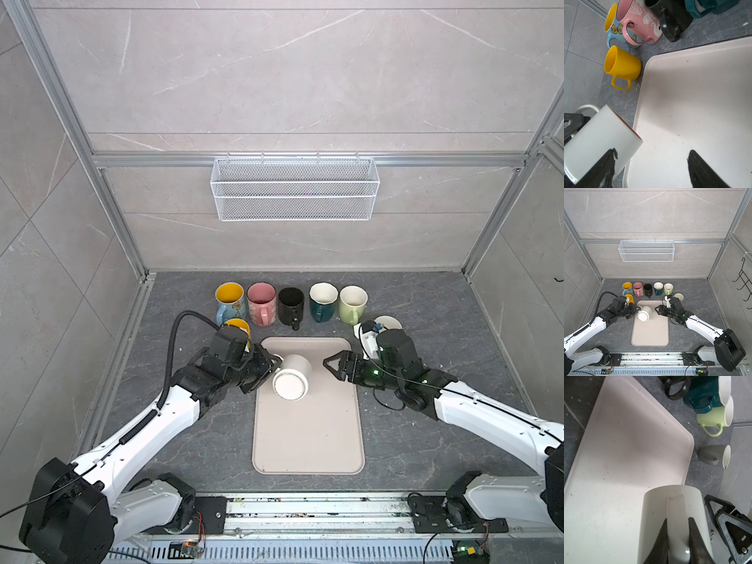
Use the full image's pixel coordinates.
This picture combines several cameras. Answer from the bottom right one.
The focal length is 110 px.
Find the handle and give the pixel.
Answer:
(675, 506)

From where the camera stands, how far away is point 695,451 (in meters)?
0.379

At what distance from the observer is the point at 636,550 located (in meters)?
0.281

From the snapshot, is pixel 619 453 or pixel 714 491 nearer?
pixel 619 453

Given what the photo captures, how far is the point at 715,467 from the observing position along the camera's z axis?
52.9 centimetres

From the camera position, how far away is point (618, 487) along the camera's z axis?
0.225 meters

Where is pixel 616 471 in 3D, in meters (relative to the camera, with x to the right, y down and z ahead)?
(-0.073, 0.002, 0.218)

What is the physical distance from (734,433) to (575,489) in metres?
0.882

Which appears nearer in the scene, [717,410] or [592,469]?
[592,469]

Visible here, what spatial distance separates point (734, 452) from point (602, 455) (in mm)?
785

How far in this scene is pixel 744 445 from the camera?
0.608 m

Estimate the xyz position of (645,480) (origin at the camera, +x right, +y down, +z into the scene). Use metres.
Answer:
(-0.026, 0.023, 0.260)

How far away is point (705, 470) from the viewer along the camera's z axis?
1.491 ft

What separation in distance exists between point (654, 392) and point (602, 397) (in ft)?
0.367

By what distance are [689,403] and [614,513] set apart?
1.010 feet

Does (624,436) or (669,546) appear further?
(624,436)

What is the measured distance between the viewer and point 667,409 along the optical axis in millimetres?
265

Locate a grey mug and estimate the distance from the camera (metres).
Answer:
(713, 454), 0.334 metres

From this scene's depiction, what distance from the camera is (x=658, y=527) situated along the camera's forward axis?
105mm
